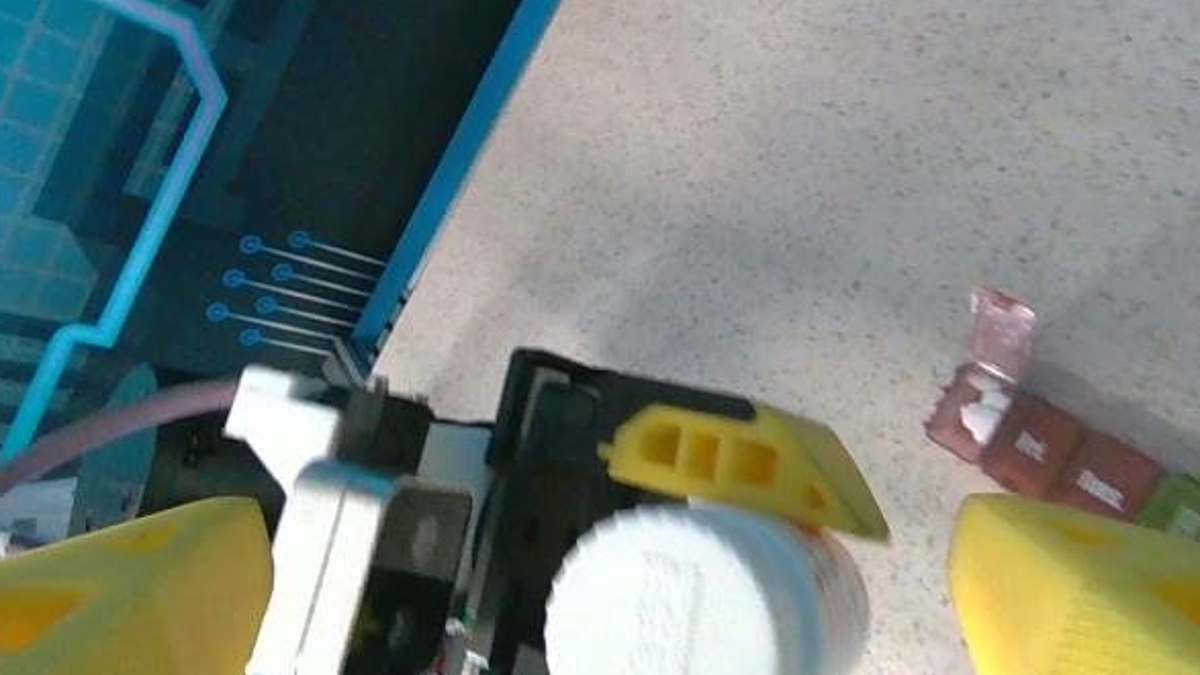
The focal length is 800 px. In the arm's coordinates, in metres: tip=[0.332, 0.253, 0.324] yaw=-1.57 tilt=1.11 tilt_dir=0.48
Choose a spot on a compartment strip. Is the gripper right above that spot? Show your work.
Compartment strip: at (1064, 446)
Going straight down, the gripper lands at: (1172, 597)
Error right in the image ≈ -0.018 m
Error up in the image ≈ 0.056 m
Image right, in the arm's axes = (cos(yaw), sin(yaw)) = (cos(-1.57), sin(-1.57)) = (0.001, -1.000)
Image up, in the arm's axes = (-sin(yaw), cos(yaw)) = (1.000, 0.001)
Move = error right × image right + error up × image up = -0.018 × (0.001, -1.000) + 0.056 × (1.000, 0.001) = (0.056, 0.018) m
Target = tip + move = (0.332, 0.253) + (0.056, 0.018) = (0.388, 0.271) m
Length of the move = √(0.056² + 0.018²) = 0.059 m
Lined up (within 0.02 m)? 0.059 ≥ 0.02, so no
